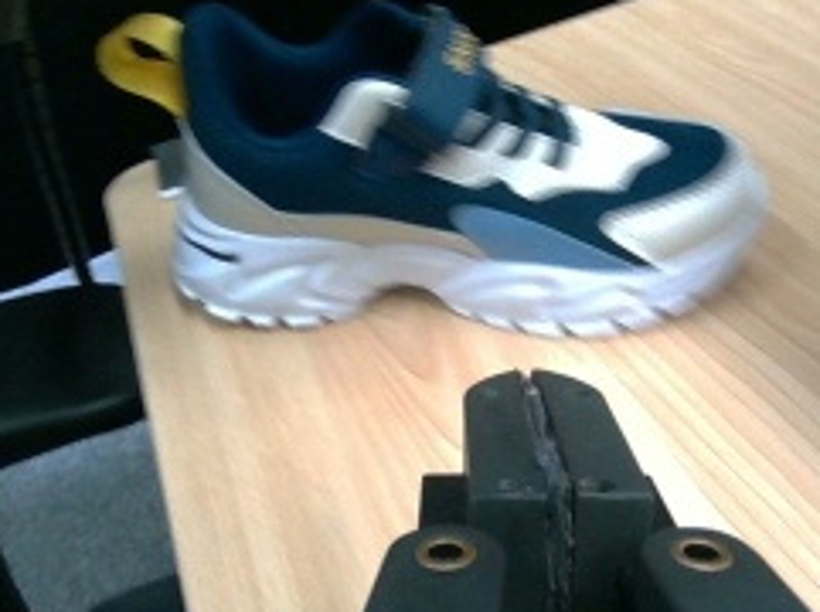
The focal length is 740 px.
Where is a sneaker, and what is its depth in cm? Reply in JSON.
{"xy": [389, 171], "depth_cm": 23.5}
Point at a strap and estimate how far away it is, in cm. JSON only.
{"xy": [137, 52], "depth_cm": 25.4}
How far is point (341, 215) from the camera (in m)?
0.253
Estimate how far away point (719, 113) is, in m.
0.350
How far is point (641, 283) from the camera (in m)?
0.254
